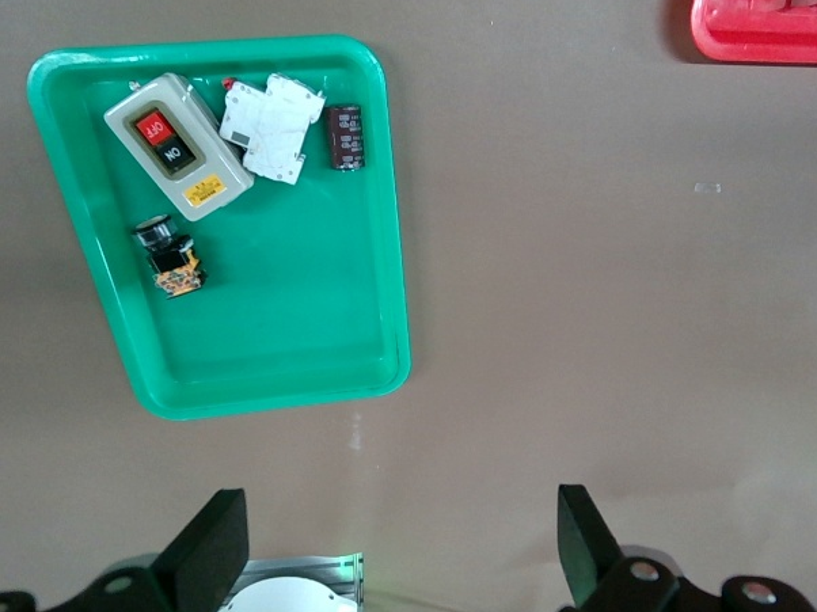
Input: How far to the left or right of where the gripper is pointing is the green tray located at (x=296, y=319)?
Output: 130 millimetres left
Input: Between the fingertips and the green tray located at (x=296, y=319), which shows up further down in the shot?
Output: the fingertips
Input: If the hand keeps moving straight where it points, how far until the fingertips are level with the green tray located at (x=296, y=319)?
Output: 354 millimetres
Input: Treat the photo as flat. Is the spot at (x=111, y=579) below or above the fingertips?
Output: below
